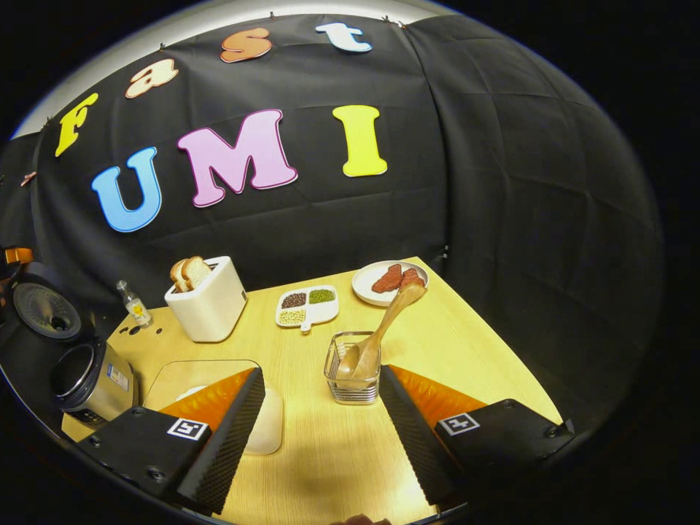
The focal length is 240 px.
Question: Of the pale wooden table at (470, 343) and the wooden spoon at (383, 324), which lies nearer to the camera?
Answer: the wooden spoon

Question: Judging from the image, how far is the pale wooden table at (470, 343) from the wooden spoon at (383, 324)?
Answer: 214mm

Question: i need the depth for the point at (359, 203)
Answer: 789mm

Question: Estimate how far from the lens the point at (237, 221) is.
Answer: 682mm

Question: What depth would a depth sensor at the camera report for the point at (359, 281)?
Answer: 633mm

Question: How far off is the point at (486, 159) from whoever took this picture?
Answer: 686mm

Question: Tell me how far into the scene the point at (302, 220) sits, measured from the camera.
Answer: 751mm

